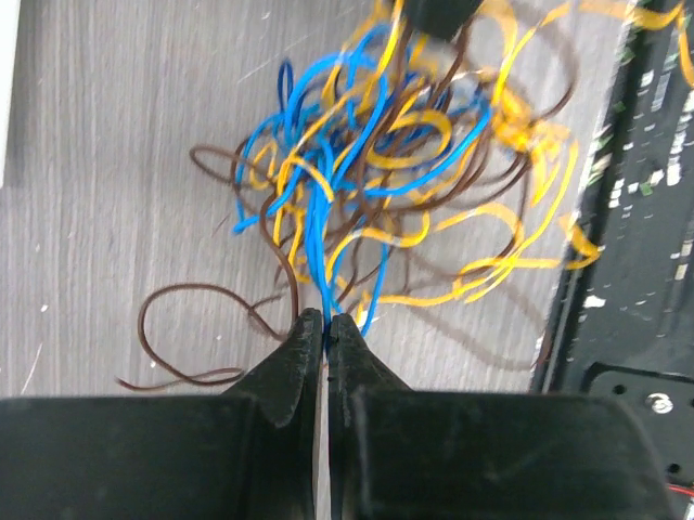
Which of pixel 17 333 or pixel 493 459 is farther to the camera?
pixel 17 333

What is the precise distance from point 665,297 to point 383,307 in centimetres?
14.8

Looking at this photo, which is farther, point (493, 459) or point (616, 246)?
point (616, 246)

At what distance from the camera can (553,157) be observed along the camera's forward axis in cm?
24.2

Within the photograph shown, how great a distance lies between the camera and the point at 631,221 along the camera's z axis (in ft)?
0.805

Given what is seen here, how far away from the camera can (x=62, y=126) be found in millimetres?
250

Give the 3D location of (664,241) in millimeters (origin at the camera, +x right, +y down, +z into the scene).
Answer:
(163, -10, 246)

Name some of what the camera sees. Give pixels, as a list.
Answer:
- blue cable (318, 255)

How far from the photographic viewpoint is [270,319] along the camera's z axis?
10.48 inches

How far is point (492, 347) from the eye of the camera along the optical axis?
263 millimetres

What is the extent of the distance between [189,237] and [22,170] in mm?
102

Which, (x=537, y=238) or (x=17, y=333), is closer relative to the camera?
(x=537, y=238)

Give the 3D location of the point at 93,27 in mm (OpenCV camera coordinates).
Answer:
(-133, -122, 239)

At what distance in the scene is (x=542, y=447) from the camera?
3.3 cm

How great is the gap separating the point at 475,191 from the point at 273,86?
4.65 inches

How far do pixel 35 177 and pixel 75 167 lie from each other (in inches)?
1.00

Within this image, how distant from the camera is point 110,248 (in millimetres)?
263

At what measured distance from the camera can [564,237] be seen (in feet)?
0.819
